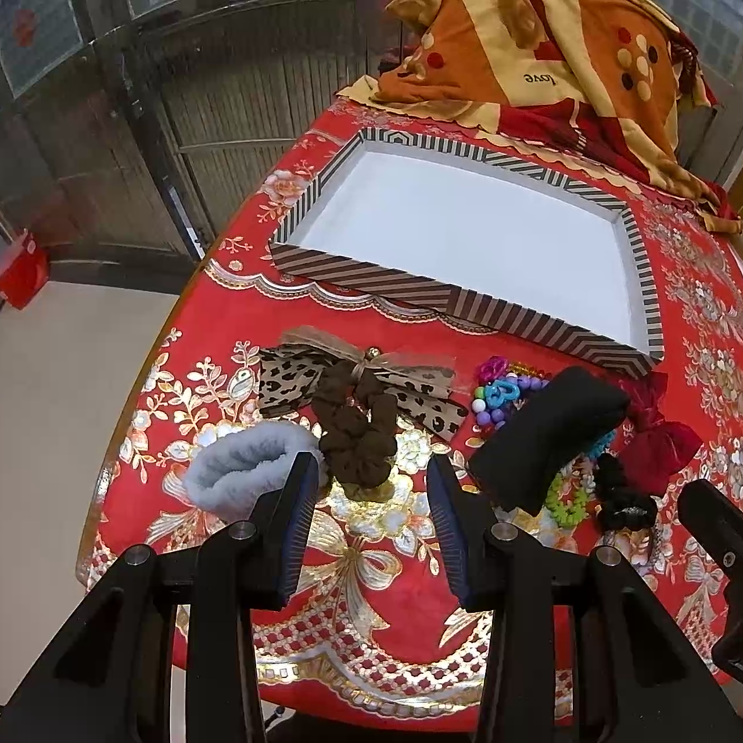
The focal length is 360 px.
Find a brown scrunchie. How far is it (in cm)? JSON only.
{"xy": [356, 447], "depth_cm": 19.7}
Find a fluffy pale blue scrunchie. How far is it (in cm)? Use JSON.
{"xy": [244, 465], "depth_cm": 18.7}
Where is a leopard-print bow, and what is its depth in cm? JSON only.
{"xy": [292, 368], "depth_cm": 24.8}
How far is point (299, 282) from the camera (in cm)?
28.8
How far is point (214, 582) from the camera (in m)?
0.061
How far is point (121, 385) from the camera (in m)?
1.146
